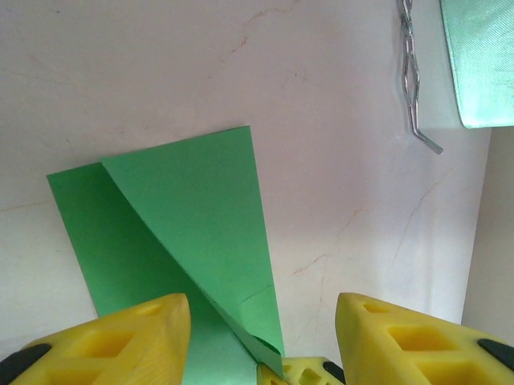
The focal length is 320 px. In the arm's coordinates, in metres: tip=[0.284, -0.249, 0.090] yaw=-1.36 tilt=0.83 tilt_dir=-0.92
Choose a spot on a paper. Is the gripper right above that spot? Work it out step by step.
Paper: pixel (163, 220)
Spot straight below the gripper: (151, 254)
Offset right in the image ≈ 0.006 m
Offset up in the image ≈ 0.015 m
Image right, in the arm's axes = (cos(yaw), sin(yaw)) = (cos(-1.36), sin(-1.36)) = (0.209, -0.978)
Image up, in the arm's axes = (-sin(yaw), cos(yaw)) = (0.978, 0.209)
Move = offset right × image right + offset up × image up = 0.006 × (0.209, -0.978) + 0.015 × (0.978, 0.209) = (0.016, -0.003) m
New position = tip + move = (0.284, -0.249) + (0.016, -0.003) = (0.300, -0.252) m
Distance to move = √(0.016² + (-0.003)²) = 0.016 m
Lined up (within 0.02 m)? 0.016 < 0.02, so yes
